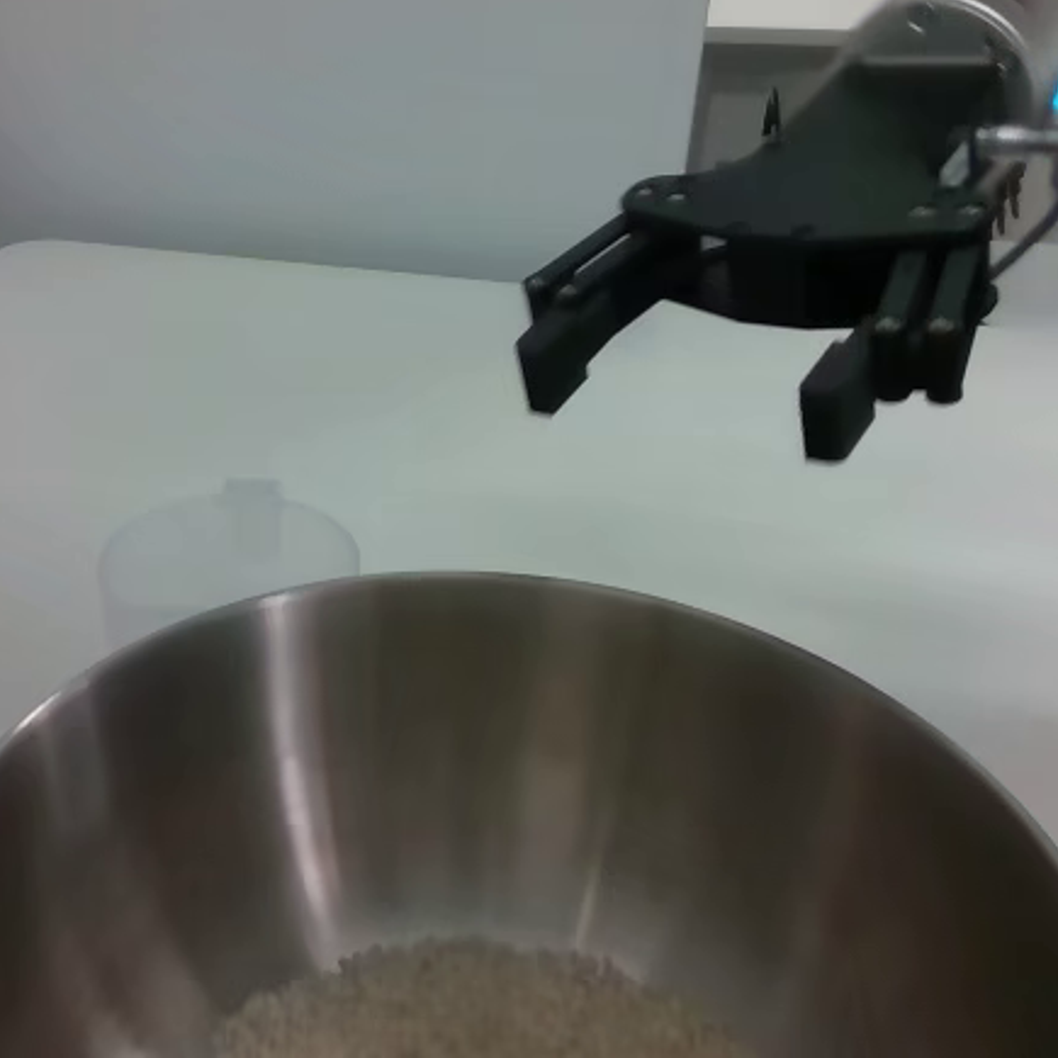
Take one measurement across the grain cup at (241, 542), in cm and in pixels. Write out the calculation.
Real size ≈ 9.4 cm
Endpoints: (99, 585), (330, 516)
Size in pixels = √((330 - 99)² + (585 - 516)²) = 241 px
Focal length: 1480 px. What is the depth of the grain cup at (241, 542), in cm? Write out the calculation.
Depth = focal length × real size / size in pixels = 1480 × 9.4 / 241 = 57.7 cm
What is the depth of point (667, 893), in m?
0.365
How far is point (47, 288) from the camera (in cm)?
76.6
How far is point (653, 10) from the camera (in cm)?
72.6
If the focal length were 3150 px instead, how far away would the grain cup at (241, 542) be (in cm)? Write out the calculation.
Depth = focal length × real size / size in pixels = 3150 × 9.4 / 241 = 122.9 cm
